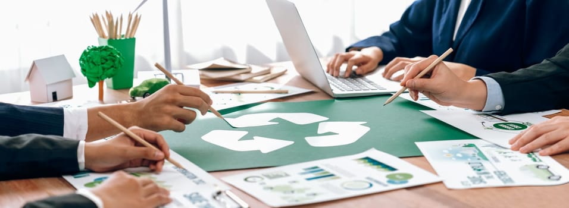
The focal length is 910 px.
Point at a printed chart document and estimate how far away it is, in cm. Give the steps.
Pixel: (490, 123)
Edge pixels: (422, 111), (557, 111)
Apparent size = 557 − 422 = 135 px
Real size ≈ 25.8 cm
Depth = focal length × real size ÷ apparent size = 910 × 25.8 ÷ 135 = 173.9 cm
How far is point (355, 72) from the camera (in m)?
2.200
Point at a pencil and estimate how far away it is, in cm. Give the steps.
Pixel: (136, 136)
Edge pixels: (97, 112), (184, 168)
Apparent size = √((184 − 97)² + (168 − 112)²) = 103 px
Real size ≈ 17.0 cm
Depth = focal length × real size ÷ apparent size = 910 × 17.0 ÷ 103 = 150.2 cm
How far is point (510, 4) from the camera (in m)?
2.180
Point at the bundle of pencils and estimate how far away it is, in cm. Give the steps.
Pixel: (115, 25)
Edge pixels: (91, 22), (137, 27)
Apparent size = √((137 − 91)² + (27 − 22)²) = 46 px
Real size ≈ 10.2 cm
Depth = focal length × real size ÷ apparent size = 910 × 10.2 ÷ 46 = 201.8 cm
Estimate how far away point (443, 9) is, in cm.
237.5
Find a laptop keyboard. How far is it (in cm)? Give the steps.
Pixel: (353, 84)
Edge pixels: (328, 79), (384, 87)
Apparent size = √((384 − 328)² + (87 − 79)²) = 57 px
Real size ≈ 13.0 cm
Depth = focal length × real size ÷ apparent size = 910 × 13.0 ÷ 57 = 207.5 cm
